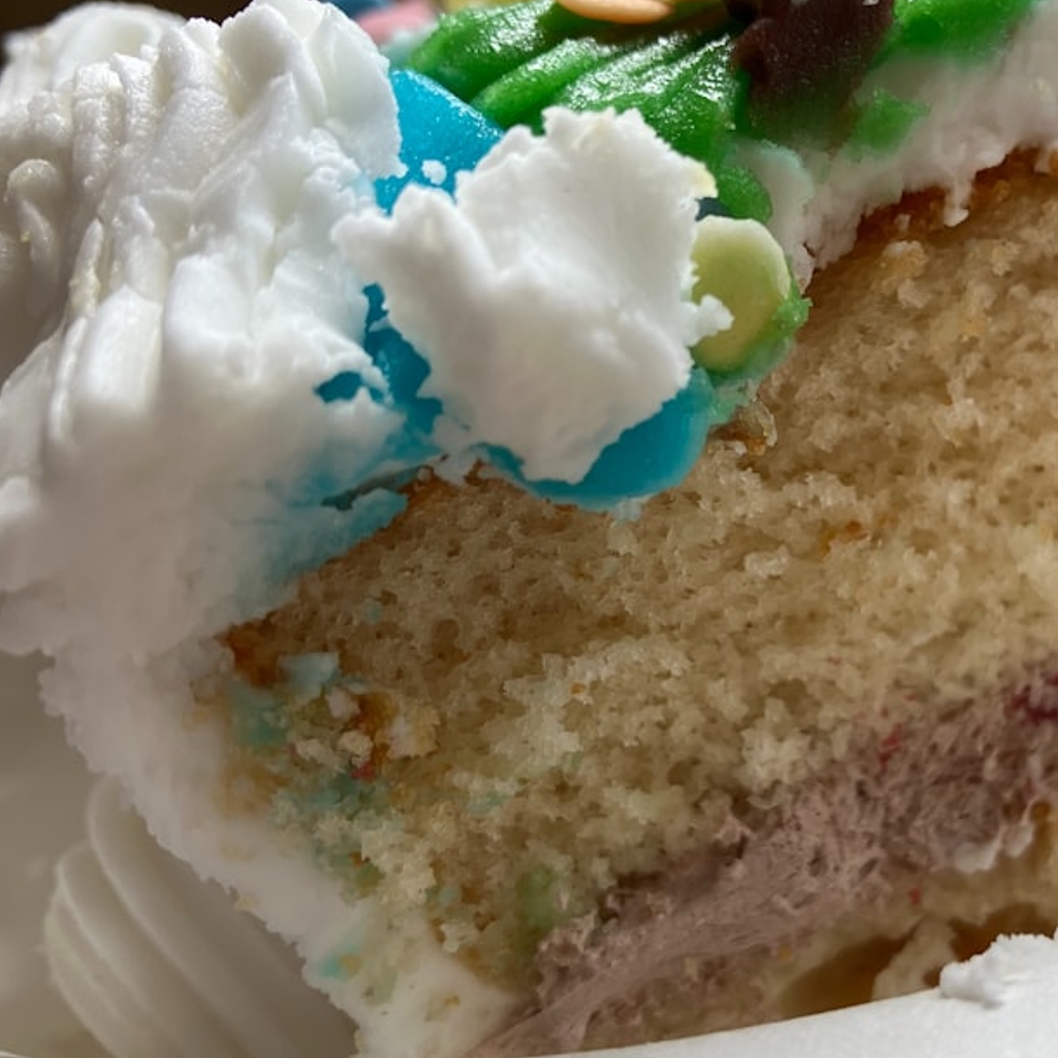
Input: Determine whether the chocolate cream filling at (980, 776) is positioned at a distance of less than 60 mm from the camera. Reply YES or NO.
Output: NO.
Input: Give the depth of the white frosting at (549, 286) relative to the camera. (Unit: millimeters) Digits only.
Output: 123
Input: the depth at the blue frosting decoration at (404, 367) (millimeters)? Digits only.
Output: 126
